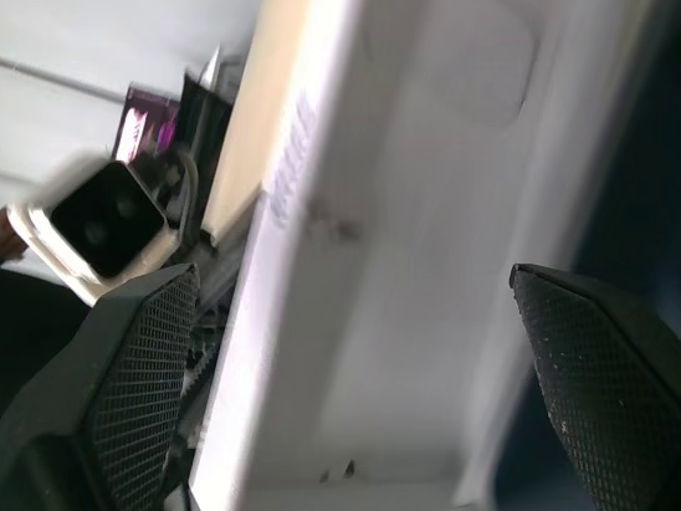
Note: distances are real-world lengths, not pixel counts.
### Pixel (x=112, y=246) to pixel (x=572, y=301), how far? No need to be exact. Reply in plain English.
Around 18 cm.

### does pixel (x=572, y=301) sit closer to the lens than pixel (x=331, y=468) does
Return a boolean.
True

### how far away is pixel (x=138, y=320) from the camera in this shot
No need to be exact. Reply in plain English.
Roughly 7 cm.

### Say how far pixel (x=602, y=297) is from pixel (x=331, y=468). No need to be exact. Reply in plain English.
approx 9 cm

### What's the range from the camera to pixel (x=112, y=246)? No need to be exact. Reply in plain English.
Its depth is about 20 cm.

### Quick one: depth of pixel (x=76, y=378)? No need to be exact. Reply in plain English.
Looks like 6 cm.

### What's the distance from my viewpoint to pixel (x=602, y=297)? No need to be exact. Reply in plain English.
The depth is 8 cm.

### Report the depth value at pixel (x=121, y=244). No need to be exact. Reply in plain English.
Around 20 cm.

